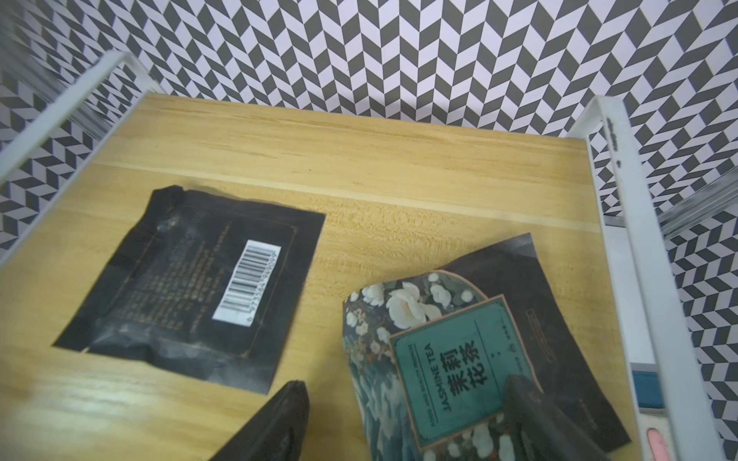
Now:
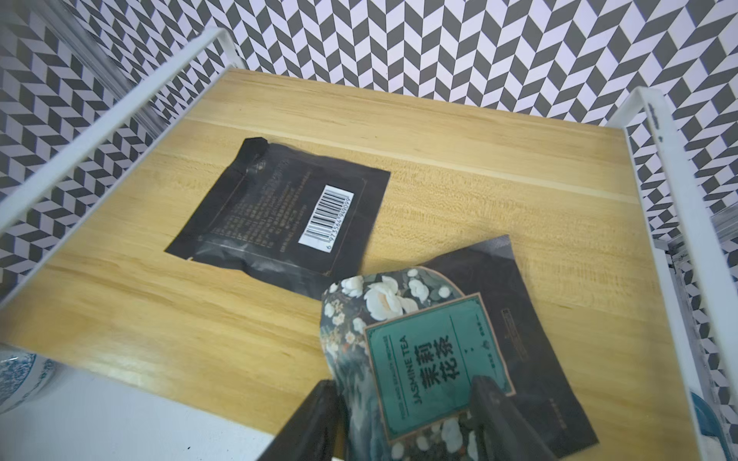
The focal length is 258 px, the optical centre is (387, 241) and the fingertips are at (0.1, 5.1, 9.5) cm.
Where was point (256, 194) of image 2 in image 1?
[164, 260]
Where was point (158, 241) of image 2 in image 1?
[54, 325]
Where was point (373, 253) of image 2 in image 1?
[301, 319]
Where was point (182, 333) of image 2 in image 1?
[77, 443]
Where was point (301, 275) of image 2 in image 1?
[214, 360]
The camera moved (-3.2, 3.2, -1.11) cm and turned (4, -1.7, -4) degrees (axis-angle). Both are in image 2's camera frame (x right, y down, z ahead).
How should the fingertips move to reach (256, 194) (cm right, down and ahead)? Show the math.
In image 1: (164, 260)
Lens distortion: small
With the camera's turn undone = (164, 260) rotated by (-4, 1.7, 4) degrees = (175, 262)
Disparity in x = 175 - 256 = -81 px
Pixels from centre = 175 - 387 = -212 px
Depth = (focal length · move right - pixels from centre · move ahead) / disparity = (258 · (-3.2) - (-212) · (-1.11)) / (-81) = (-825.6 - 235.32) / (-81) = -1060.92 / (-81) = 13.1 cm
Right of the camera ≈ -6.7 cm
Down from the camera ≈ -2.2 cm
Offset = (right, down, depth) - fingertips = (-6.7, -2.2, 13.1) - (0.1, 5.1, 9.5) = (-6.8, -7.3, 3.6) cm
Would closing now pinch that exact spot? no
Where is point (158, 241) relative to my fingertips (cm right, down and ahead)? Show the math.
In image 1: (54, 325)
Lens distortion: small
With the camera's turn undone = (54, 325) rotated by (-4, 1.7, 4) degrees = (61, 319)
Disparity in x = 61 - 158 = -97 px
Pixels from centre = 61 - 387 = -326 px
Depth = (focal length · move right - pixels from centre · move ahead) / disparity = (258 · (-3.2) - (-326) · (-1.11)) / (-97) = (-825.6 - 361.86) / (-97) = -1187.46 / (-97) = 12.2 cm
Right of the camera = (x - centre x) · depth / focal length = (158 - 387) · 12.2 / 258 = -10.8 cm
Down from the camera = (y - centre y) · depth / focal length = (241 - 241) · 12.2 / 258 = 0.0 cm
Offset = (right, down, depth) - fingertips = (-10.8, 0.0, 12.2) - (0.1, 5.1, 9.5) = (-10.9, -5.1, 2.7) cm
Would closing now pinch that exact spot? no
